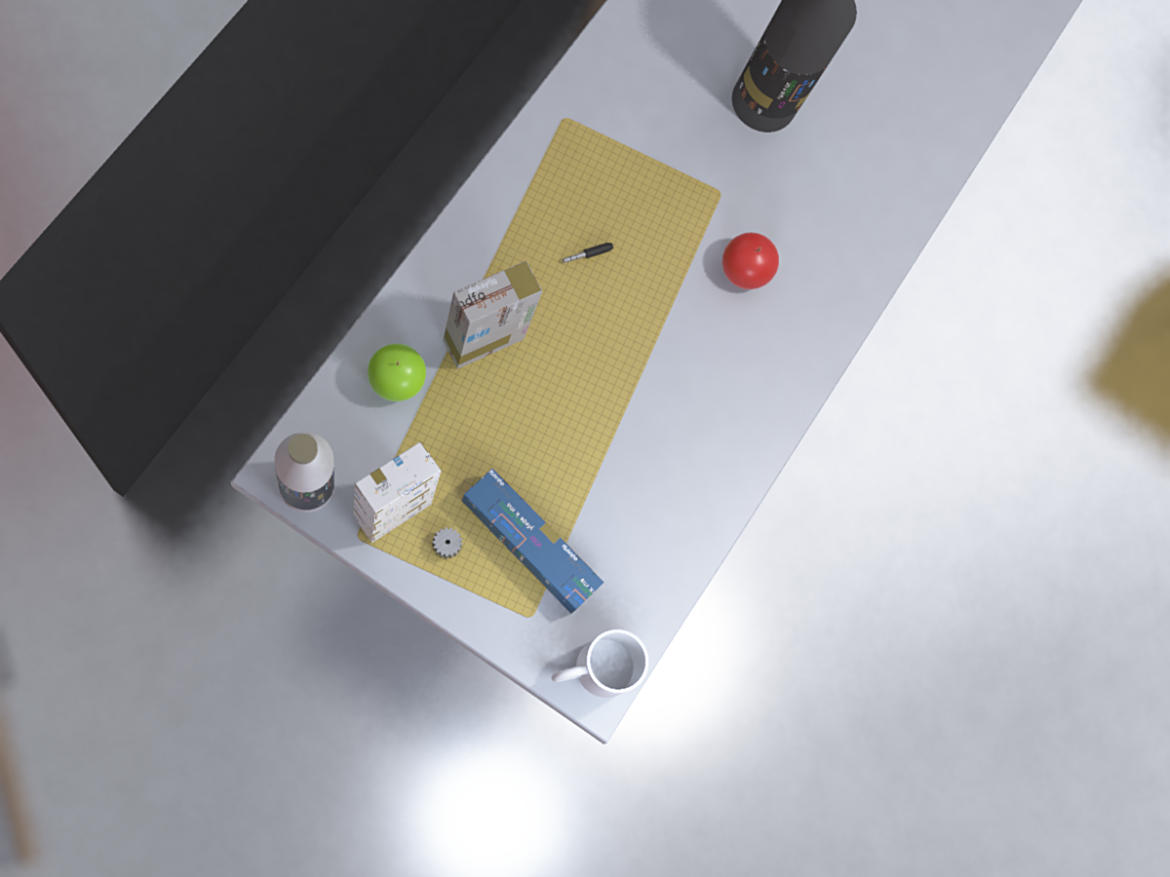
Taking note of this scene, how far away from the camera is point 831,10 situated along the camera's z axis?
64.24 inches

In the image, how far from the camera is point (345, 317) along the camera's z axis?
2622 mm

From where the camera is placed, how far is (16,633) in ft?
7.863

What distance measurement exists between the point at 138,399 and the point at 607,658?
0.945 meters

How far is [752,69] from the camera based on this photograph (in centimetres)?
179.6

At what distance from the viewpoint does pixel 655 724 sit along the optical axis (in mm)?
2532

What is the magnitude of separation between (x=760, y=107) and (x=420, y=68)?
85.4 centimetres

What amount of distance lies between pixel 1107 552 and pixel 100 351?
6.120ft

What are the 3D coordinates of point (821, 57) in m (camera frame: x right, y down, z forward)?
(0.278, -0.448, 1.701)

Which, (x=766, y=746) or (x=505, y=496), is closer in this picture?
(x=505, y=496)

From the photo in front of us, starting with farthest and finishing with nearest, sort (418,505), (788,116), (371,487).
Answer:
(788,116) > (418,505) > (371,487)

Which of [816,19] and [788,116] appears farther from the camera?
[788,116]

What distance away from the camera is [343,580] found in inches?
98.65

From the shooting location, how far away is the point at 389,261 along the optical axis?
8.734 feet

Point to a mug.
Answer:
[609, 665]

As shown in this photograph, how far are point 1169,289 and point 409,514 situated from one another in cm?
191.0

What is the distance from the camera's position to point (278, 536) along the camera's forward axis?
2506 millimetres

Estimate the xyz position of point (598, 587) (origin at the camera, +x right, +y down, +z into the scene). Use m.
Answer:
(0.015, 0.171, 1.658)

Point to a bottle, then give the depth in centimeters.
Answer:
(305, 472), 152.1 centimeters
